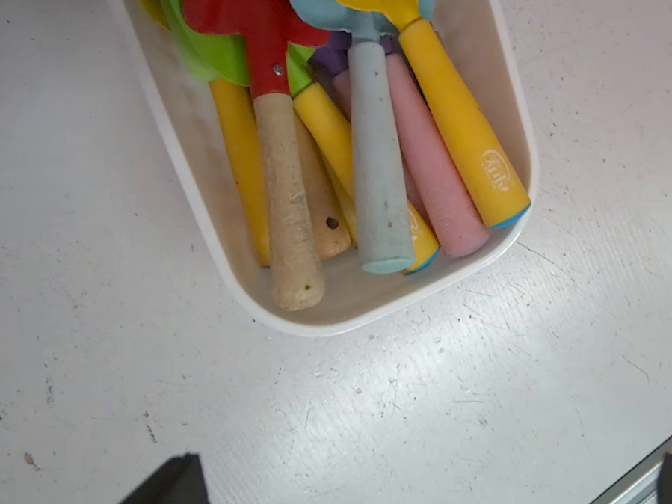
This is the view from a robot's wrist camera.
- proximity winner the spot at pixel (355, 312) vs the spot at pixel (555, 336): The spot at pixel (355, 312).
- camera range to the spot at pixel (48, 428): 301mm.
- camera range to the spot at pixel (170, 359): 302mm.
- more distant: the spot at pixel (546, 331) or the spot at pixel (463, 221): The spot at pixel (546, 331).
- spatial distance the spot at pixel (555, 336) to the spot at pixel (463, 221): 143mm.
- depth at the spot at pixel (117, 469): 309mm.
